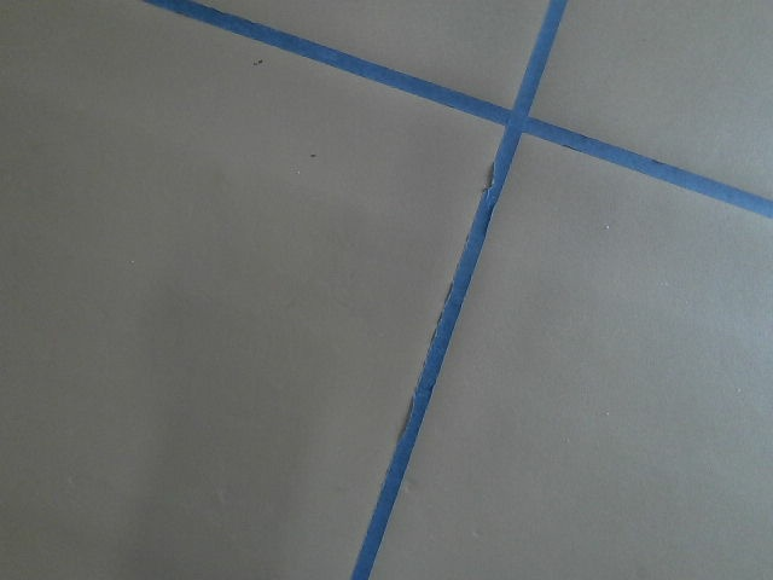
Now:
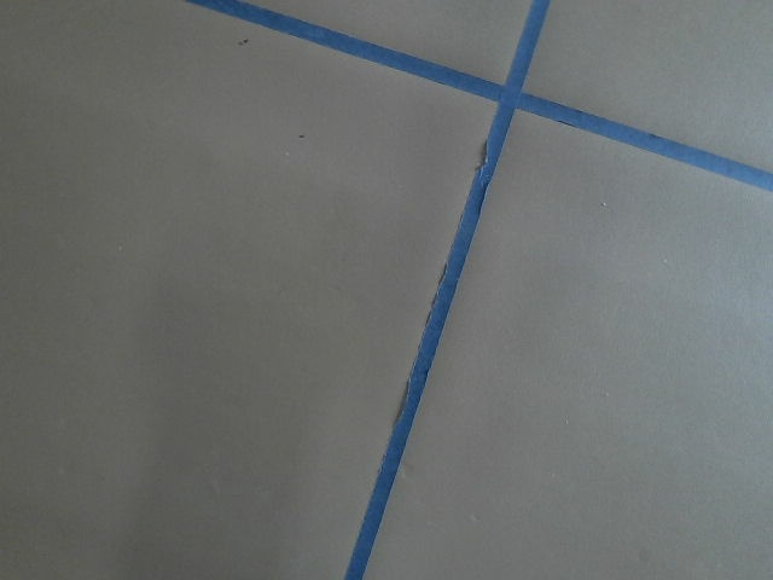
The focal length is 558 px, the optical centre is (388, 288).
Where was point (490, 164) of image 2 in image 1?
[497, 186]
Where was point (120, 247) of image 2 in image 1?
[132, 260]
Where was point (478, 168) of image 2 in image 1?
[485, 190]
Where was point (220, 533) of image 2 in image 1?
[224, 544]
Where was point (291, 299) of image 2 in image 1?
[299, 314]
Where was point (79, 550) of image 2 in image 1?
[83, 559]
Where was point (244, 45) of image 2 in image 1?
[258, 65]
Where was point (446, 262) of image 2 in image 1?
[452, 281]
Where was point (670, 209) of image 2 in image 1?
[672, 233]
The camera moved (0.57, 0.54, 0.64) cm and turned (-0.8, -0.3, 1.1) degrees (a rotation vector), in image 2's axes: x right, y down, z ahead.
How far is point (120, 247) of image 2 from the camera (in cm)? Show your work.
Same point in image 1: (132, 260)
Lens distortion: small
Corrected for the turn = (132, 260) rotated by (0.8, 0.3, -1.1) degrees = (135, 257)
Disparity in x = 135 - 120 = 15 px
Pixels from centre = 135 - 388 = -253 px
Depth = (focal length * move right - pixels from centre * move ahead) / disparity = (558 * 0.57 - (-253) * 0.64) / 15 = (318.06 - (-161.92)) / 15 = 479.98 / 15 = 32.0 cm
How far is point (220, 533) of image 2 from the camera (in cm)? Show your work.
Same point in image 1: (224, 544)
Lens distortion: small
Corrected for the turn = (224, 544) rotated by (0.8, 0.3, -1.1) degrees = (233, 537)
Disparity in x = 233 - 220 = 13 px
Pixels from centre = 233 - 388 = -155 px
Depth = (focal length * move right - pixels from centre * move ahead) / disparity = (558 * 0.57 - (-155) * 0.64) / 13 = (318.06 - (-99.2)) / 13 = 417.26 / 13 = 32.1 cm
